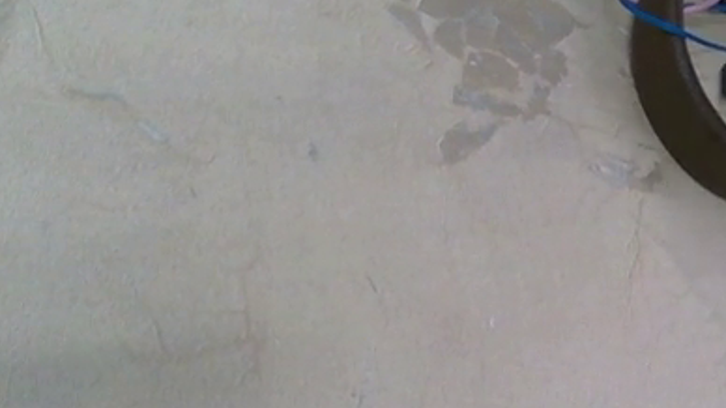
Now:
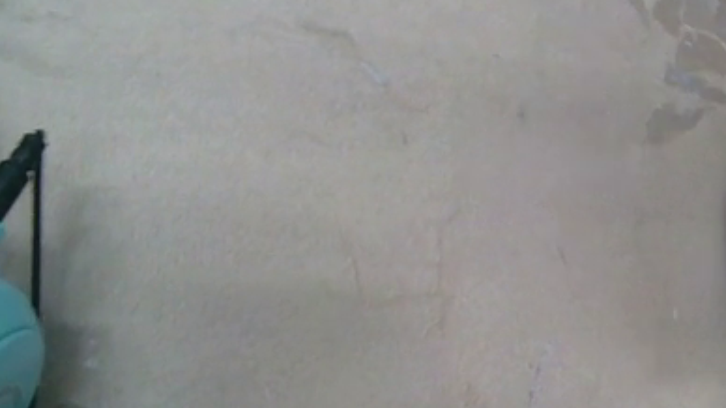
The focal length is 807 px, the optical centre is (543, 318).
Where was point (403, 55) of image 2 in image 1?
[180, 109]
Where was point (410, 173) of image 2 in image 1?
[203, 225]
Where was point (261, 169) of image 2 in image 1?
[39, 242]
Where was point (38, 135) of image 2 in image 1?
out of view
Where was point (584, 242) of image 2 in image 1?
[392, 267]
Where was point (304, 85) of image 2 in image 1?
[76, 152]
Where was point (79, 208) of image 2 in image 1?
out of view
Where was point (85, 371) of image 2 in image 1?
out of view
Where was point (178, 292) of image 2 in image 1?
out of view
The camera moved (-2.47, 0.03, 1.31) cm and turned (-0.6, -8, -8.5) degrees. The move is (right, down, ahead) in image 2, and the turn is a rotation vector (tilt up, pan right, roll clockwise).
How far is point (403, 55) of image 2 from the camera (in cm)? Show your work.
Same point in image 1: (180, 109)
Lens distortion: small
With the camera's turn undone = (180, 109) rotated by (0.6, 8, 8.5) degrees = (340, 69)
Shift in x = 340 − 403 = -63 px
Pixels from centre = 340 − 543 = -203 px
Depth = (focal length × move right − pixels from centre × move ahead) / shift = (807 × (-2.47) − (-203) × 1.31) / (-63) = (-1993.29 − (-265.93)) / (-63) = -1727.36 / (-63) = 27.4 cm
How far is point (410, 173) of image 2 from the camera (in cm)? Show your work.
Same point in image 1: (203, 225)
Lens distortion: small
With the camera's turn undone = (203, 225) rotated by (0.6, 8, 8.5) degrees = (345, 182)
Shift in x = 345 − 410 = -65 px
Pixels from centre = 345 − 543 = -198 px
Depth = (focal length × move right − pixels from centre × move ahead) / shift = (807 × (-2.47) − (-198) × 1.31) / (-65) = (-1993.29 − (-259.38)) / (-65) = -1733.91 / (-65) = 26.7 cm
